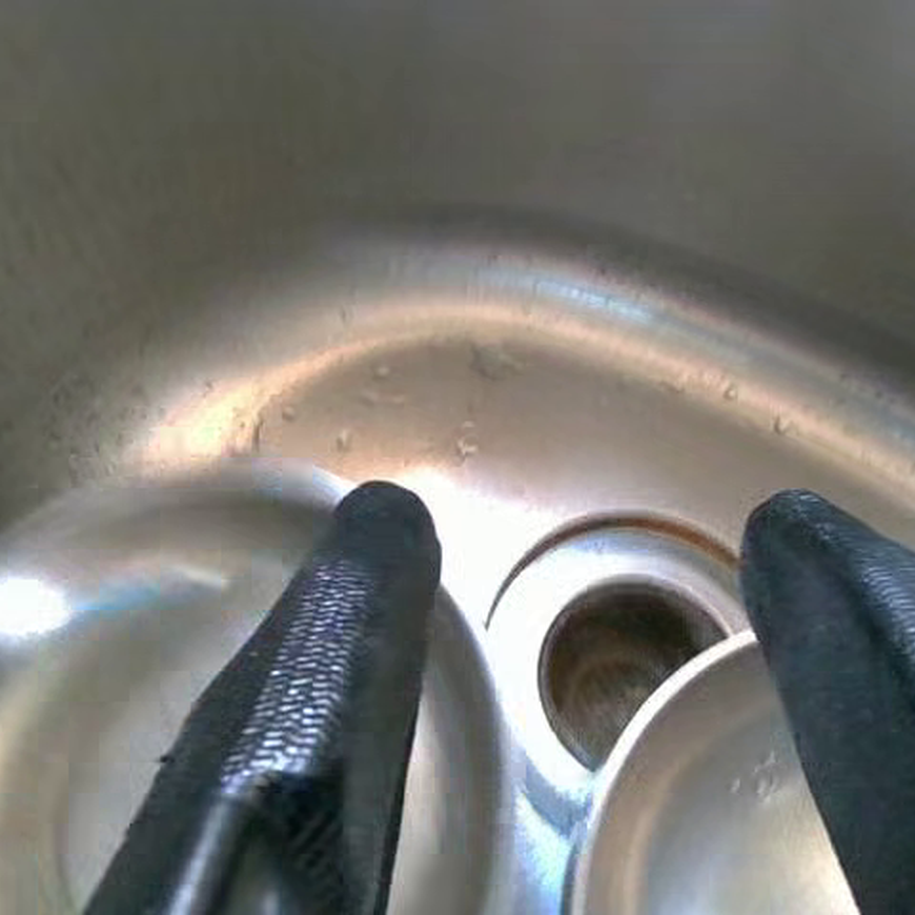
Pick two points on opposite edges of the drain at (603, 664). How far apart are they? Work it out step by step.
Actual span ≈ 6.4 cm
Opposite edges: (549, 721), (672, 593)
Span in the image = √((672 − 549)² + (721 − 593)²) = 178 px
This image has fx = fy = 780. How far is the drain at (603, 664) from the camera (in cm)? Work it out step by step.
Distance = focal length × actual span / span in the image = 780 × 6.4 / 178 = 28.0 cm
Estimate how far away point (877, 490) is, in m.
0.294
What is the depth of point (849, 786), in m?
0.072
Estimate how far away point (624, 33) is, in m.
0.228
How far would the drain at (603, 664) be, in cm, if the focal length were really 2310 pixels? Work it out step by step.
Distance = focal length × actual span / span in the image = 2310 × 6.4 / 178 = 83.1 cm
